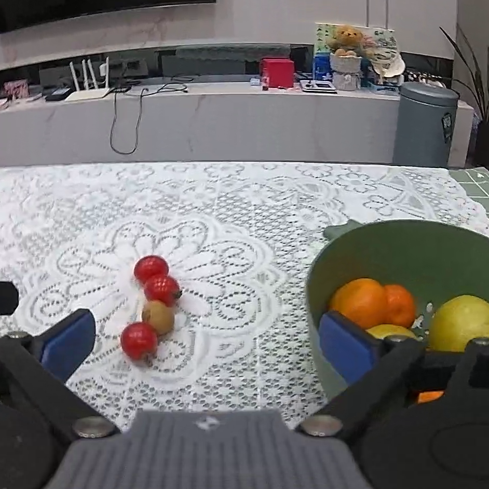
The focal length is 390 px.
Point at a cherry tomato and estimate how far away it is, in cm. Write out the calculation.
Location: (161, 288)
Edge pixels: (145, 283), (181, 294)
Size in pixels = sqrt((181 - 145)^2 + (294 - 283)^2) = 38 px
True size ≈ 3.3 cm
Distance from the camera = focal length * true size / size in pixels = 390 * 3.3 / 38 = 33.9 cm
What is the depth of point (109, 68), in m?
1.75
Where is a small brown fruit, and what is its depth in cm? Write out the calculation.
Location: (158, 314)
Edge pixels: (145, 304), (173, 328)
Size in pixels = sqrt((173 - 145)^2 + (328 - 304)^2) = 37 px
True size ≈ 3.0 cm
Distance from the camera = focal length * true size / size in pixels = 390 * 3.0 / 37 = 31.6 cm
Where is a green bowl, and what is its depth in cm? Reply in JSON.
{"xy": [440, 262], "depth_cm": 28.5}
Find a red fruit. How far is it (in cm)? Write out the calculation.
Location: (137, 340)
Edge pixels: (121, 348), (156, 332)
Size in pixels = sqrt((156 - 121)^2 + (348 - 332)^2) = 38 px
True size ≈ 2.9 cm
Distance from the camera = focal length * true size / size in pixels = 390 * 2.9 / 38 = 29.8 cm
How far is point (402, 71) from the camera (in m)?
1.55
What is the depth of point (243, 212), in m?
0.48
